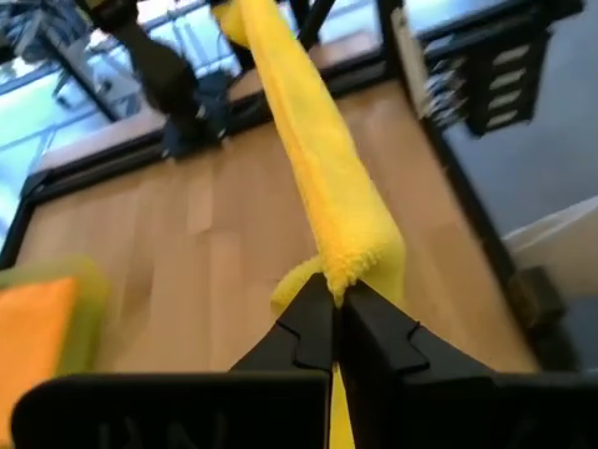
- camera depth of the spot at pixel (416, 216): 50.6 cm
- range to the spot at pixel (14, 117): 310.2 cm
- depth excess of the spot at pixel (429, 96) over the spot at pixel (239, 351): 11.9 cm
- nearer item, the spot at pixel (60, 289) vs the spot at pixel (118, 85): the spot at pixel (60, 289)
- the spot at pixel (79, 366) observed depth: 51.0 cm
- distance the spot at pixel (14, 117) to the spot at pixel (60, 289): 334.4 cm
